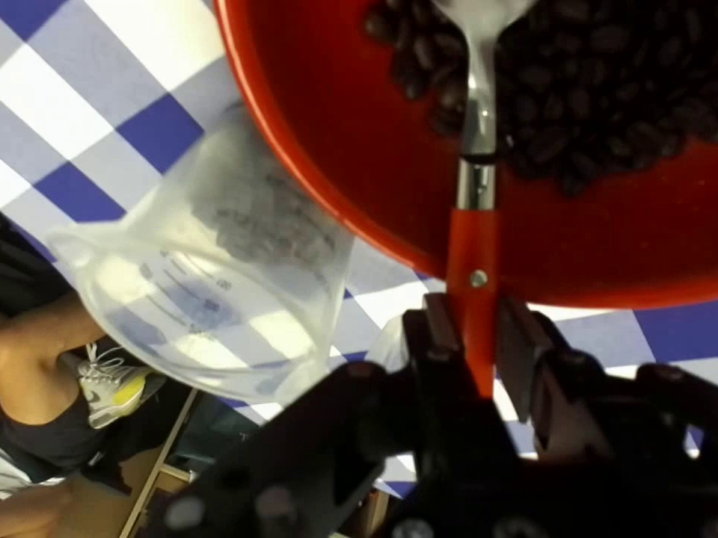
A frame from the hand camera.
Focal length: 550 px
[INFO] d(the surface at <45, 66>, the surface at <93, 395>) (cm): 111.2
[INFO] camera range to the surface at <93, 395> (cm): 118.1
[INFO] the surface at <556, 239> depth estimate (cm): 17.3
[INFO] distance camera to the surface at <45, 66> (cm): 22.2
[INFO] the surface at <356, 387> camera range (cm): 11.5
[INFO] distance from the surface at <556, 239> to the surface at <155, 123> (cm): 16.5
